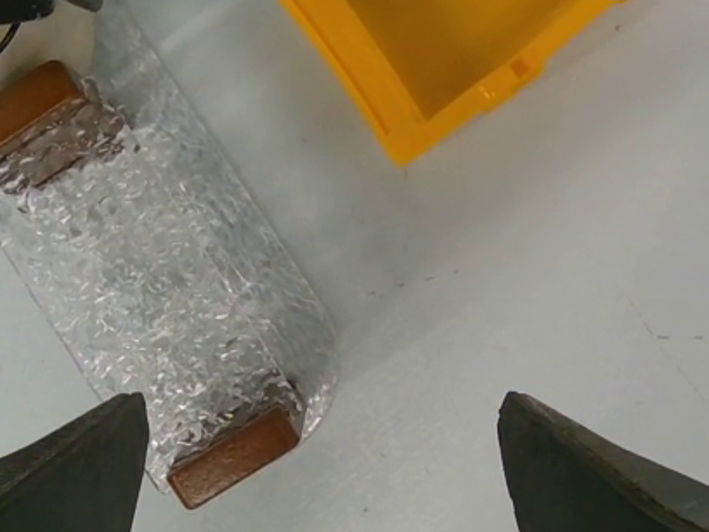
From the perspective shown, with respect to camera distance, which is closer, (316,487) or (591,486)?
(591,486)

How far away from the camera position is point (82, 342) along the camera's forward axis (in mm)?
357

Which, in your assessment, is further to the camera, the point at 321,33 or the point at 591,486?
the point at 321,33

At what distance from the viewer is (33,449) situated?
104 millimetres

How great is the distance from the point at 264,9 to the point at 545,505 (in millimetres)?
313

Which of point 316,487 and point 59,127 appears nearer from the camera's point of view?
point 59,127

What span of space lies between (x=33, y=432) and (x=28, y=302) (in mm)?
72

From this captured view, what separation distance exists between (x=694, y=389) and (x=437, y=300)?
147 mm

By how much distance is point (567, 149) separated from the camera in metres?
0.367

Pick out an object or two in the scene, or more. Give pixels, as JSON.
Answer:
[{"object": "clear tray", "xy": [155, 266]}]

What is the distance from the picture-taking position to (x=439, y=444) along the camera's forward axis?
0.365 m

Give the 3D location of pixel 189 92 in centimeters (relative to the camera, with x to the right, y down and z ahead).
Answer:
(-8.7, -9.1, 36.4)

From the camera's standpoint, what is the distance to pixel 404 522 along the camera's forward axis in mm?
364

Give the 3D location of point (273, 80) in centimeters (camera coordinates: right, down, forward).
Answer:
(-4.3, -9.7, 36.4)

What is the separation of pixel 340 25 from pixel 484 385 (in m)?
0.196

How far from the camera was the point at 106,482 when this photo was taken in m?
0.117

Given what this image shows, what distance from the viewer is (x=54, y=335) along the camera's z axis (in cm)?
36.2

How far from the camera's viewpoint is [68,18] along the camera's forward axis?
0.300 m
